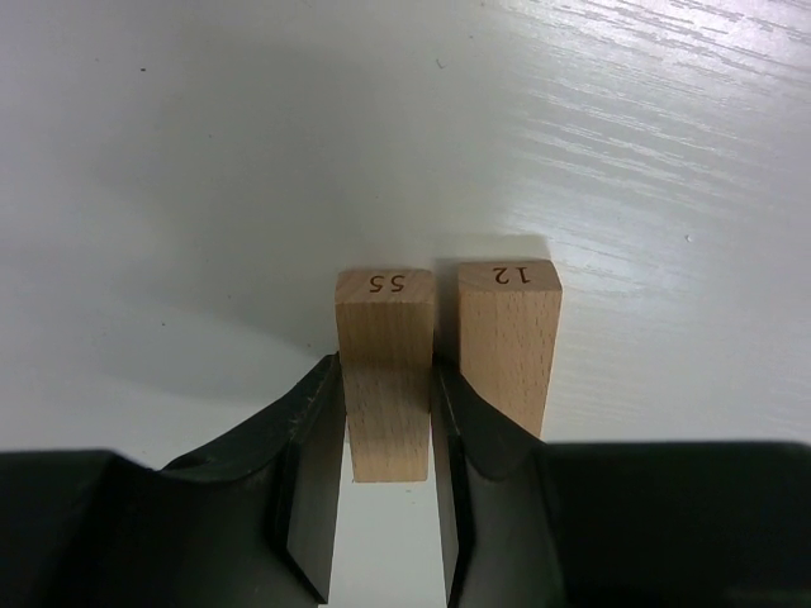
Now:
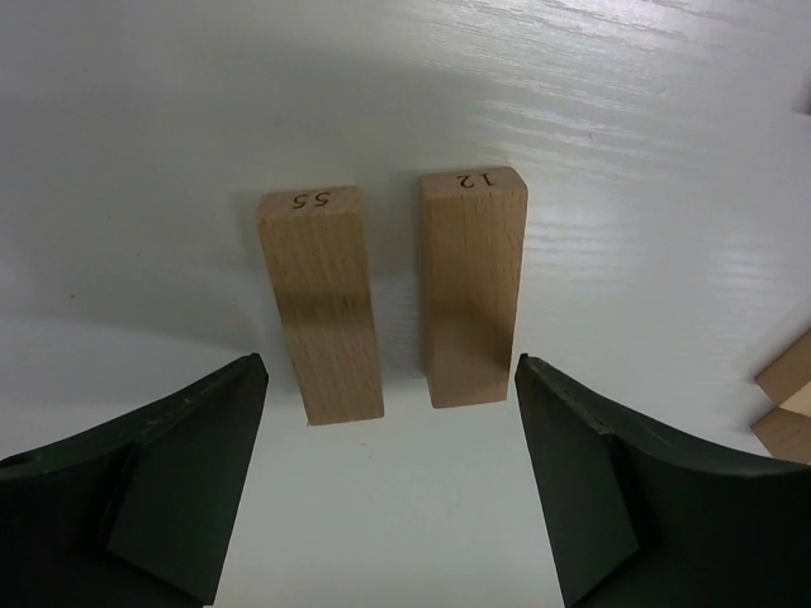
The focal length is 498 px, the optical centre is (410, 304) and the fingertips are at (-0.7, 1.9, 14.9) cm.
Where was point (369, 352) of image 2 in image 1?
[422, 424]
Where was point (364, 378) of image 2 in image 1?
[413, 445]
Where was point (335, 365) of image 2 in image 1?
[388, 433]
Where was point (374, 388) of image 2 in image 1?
[421, 454]
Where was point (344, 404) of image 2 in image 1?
[390, 466]
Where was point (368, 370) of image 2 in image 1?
[418, 439]
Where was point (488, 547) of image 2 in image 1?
out of view
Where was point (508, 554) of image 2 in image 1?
out of view
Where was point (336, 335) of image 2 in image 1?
[394, 406]
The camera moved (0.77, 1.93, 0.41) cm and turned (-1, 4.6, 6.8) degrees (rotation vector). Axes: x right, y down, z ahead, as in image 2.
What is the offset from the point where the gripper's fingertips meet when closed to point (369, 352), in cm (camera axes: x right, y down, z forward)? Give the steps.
In image 1: (422, 424)
Lens distortion: small
With the camera's turn undone = (422, 424) rotated by (1, -4.6, -6.8) degrees = (396, 415)
Parallax in y = 415 - 352 = 63 px
Pixels from centre = 415 - 304 = 111 px
Depth = (focal length * move down - pixels from centre * move ahead) / parallax = (498 * 1.93 - 111 * 0.41) / 63 = (961.14 - 45.51) / 63 = 915.63 / 63 = 14.5 cm
Right of the camera = (x - centre x) * depth / focal length = (369 - 410) * 14.5 / 498 = -1.2 cm
Down from the camera = (y - centre y) * depth / focal length = (352 - 304) * 14.5 / 498 = 1.4 cm
From the fingertips = (right, down, depth) - fingertips = (-1.2, 1.4, 14.5) - (-0.7, 1.9, 14.9) = (-0.5, -0.5, -0.4) cm
Would the fingertips close on that exact spot? yes
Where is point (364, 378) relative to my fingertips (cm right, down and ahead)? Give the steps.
In image 1: (413, 445)
Lens distortion: small
With the camera's turn undone = (413, 445) rotated by (1, -4.6, -6.8) degrees = (389, 437)
Parallax in y = 437 - 378 = 59 px
Pixels from centre = 437 - 304 = 133 px
Depth = (focal length * move down - pixels from centre * move ahead) / parallax = (498 * 1.93 - 133 * 0.41) / 59 = (961.14 - 54.53) / 59 = 906.61 / 59 = 15.4 cm
Right of the camera = (x - centre x) * depth / focal length = (364 - 410) * 15.4 / 498 = -1.4 cm
Down from the camera = (y - centre y) * depth / focal length = (378 - 304) * 15.4 / 498 = 2.3 cm
From the fingertips = (right, down, depth) - fingertips = (-1.4, 2.3, 15.4) - (-0.7, 1.9, 14.9) = (-0.7, 0.4, 0.5) cm
Would the fingertips close on that exact spot? yes
